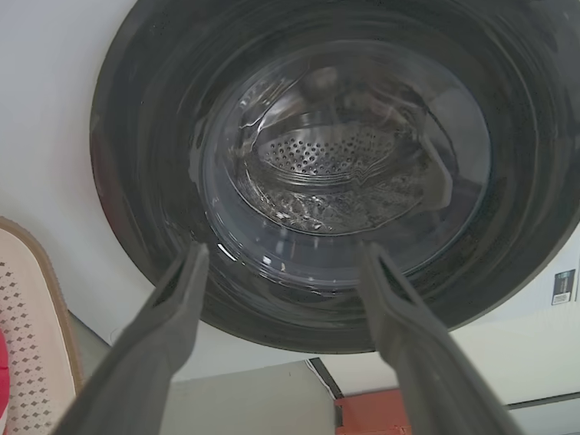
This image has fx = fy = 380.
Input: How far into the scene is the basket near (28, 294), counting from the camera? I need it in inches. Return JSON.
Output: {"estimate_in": 15.5}
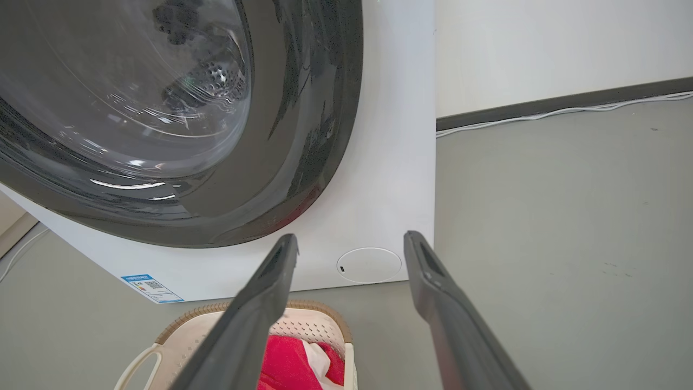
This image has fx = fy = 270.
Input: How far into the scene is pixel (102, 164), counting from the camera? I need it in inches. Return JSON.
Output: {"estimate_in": 12.4}
